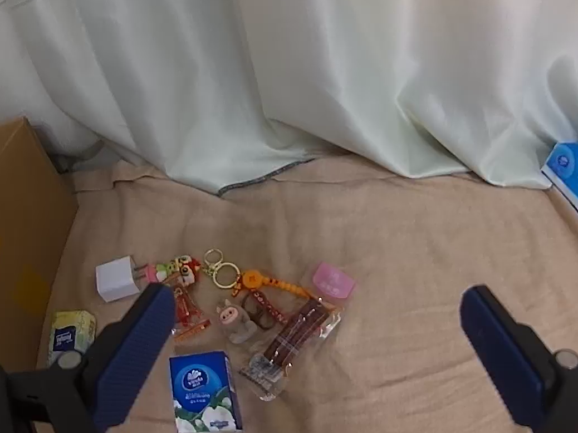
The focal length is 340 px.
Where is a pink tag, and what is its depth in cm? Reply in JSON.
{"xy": [334, 281], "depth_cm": 31.2}
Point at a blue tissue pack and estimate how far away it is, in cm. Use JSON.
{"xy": [204, 393], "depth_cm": 23.6}
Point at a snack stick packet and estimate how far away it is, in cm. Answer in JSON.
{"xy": [295, 335], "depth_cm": 28.3}
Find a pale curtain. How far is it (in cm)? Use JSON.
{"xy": [317, 4], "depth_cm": 24.5}
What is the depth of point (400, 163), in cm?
38.4
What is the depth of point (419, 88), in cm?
36.0
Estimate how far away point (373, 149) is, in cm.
36.4
